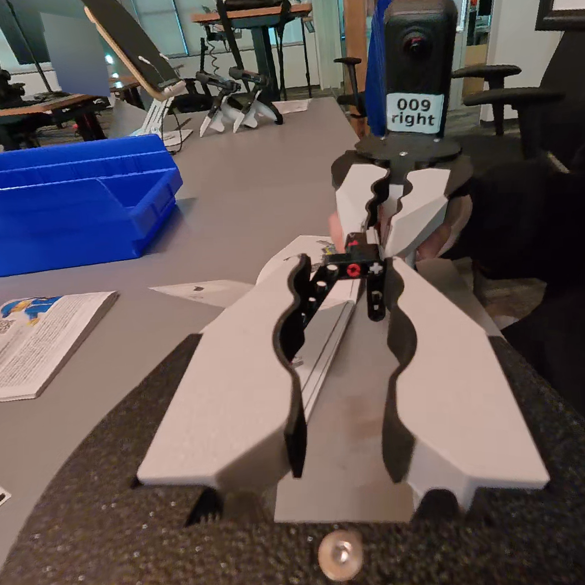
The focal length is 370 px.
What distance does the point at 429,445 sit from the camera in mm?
64

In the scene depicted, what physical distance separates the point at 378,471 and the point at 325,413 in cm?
5.3

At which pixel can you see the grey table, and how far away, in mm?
[247,202], 590 mm

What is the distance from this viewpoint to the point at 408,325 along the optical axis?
95 millimetres

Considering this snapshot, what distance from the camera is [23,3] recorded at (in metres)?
5.299

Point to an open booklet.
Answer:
(17, 341)

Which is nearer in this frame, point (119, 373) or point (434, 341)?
point (434, 341)

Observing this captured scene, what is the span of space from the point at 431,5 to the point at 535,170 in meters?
0.152

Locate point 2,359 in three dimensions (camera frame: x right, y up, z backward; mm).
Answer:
(-236, -57, -351)

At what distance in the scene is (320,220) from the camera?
0.496m

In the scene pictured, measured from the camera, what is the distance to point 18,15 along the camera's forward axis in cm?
507.4

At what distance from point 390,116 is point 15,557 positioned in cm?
29.6

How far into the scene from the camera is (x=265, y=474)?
70 mm

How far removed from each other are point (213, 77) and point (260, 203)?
0.820 meters

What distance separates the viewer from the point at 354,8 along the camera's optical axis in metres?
3.262

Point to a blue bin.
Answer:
(36, 202)

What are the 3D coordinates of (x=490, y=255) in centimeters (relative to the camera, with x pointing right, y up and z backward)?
(18.3, 3.4, -31.4)

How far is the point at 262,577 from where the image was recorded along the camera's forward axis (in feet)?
0.158

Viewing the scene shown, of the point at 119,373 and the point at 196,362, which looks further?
the point at 119,373
